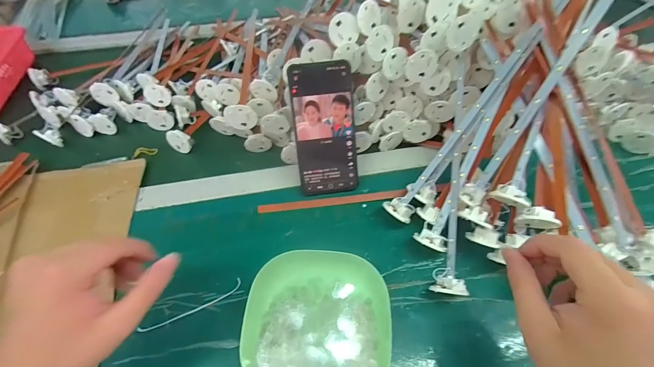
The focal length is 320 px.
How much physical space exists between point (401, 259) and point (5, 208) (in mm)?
499

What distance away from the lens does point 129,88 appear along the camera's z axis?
509mm

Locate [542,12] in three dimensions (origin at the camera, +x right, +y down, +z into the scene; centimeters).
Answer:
(21.8, -17.3, 32.1)

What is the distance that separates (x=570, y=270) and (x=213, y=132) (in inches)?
18.50

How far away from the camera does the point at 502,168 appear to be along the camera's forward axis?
0.35 metres

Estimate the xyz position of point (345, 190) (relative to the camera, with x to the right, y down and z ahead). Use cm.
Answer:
(2.5, 1.0, 42.8)

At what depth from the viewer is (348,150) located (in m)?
0.41

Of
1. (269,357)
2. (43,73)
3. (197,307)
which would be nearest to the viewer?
(269,357)

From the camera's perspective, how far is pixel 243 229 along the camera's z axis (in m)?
0.40

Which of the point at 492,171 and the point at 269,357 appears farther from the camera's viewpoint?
the point at 492,171

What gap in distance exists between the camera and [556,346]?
0.21 metres

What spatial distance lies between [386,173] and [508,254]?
0.714 feet

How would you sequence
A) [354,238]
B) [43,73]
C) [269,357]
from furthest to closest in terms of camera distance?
[43,73] > [354,238] > [269,357]

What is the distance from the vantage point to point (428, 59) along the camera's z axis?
36.6cm

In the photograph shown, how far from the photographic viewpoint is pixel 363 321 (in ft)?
1.09

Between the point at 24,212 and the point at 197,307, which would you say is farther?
the point at 24,212

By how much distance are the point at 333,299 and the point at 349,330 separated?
35mm

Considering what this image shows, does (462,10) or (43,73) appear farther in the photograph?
(43,73)

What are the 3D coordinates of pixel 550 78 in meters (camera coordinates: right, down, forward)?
(0.215, -0.101, 0.305)

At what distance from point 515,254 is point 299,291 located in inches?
8.56

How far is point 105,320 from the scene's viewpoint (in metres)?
0.23

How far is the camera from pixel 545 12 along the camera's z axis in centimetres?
31.9

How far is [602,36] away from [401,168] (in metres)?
0.30
